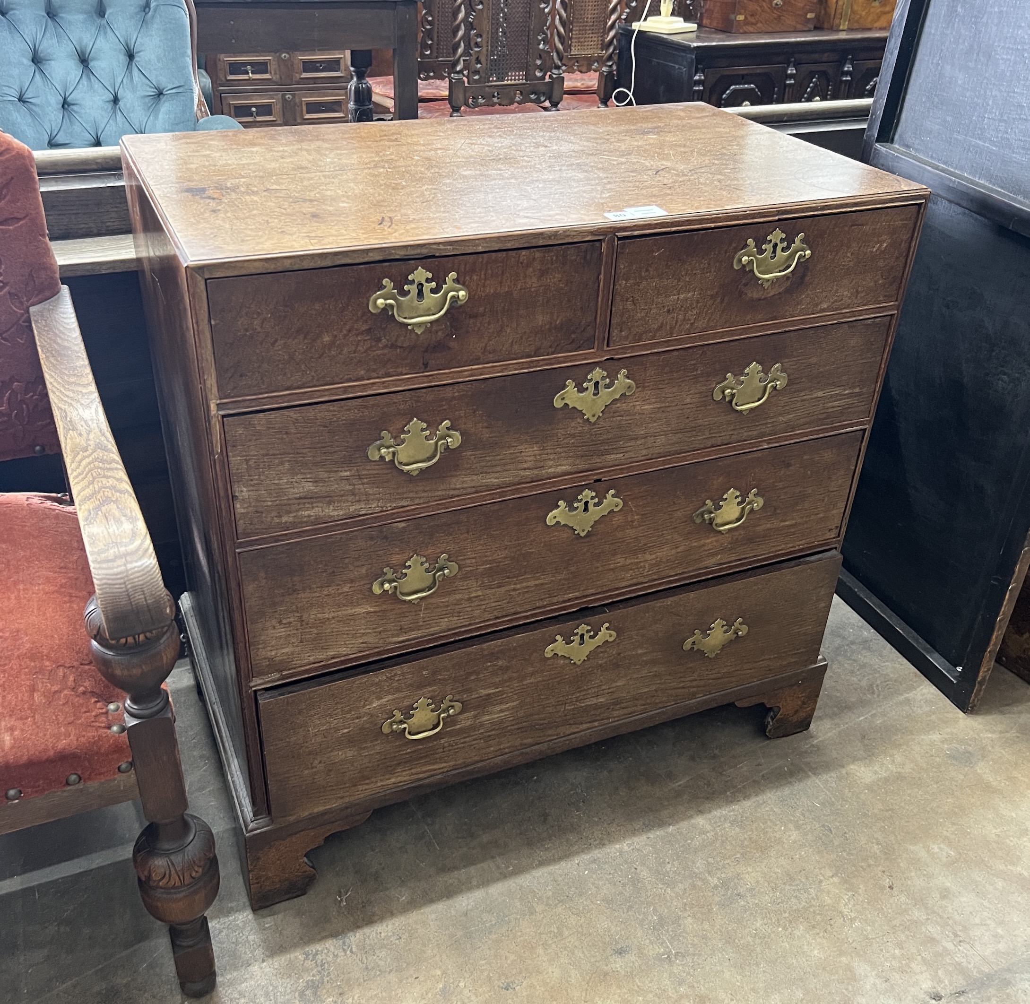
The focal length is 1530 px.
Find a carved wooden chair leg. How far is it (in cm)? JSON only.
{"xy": [163, 798], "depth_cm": 168.7}
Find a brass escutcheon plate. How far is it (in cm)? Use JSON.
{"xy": [419, 300], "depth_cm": 166.7}
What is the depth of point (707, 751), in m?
2.291
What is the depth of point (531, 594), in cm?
195.5
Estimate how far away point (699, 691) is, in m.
2.203
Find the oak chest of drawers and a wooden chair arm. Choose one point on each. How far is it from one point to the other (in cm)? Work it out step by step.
Oak chest of drawers: at (506, 433), depth ≈ 180.4 cm
Wooden chair arm: at (98, 481), depth ≈ 164.3 cm
Gap across the image ≈ 44.0 cm
Depth gap = 180.4 - 164.3 = 16.1 cm
Total distance = sqrt(gap across the image^2 + depth gap^2) = sqrt(44.0^2 + 16.1^2) = 46.9 cm
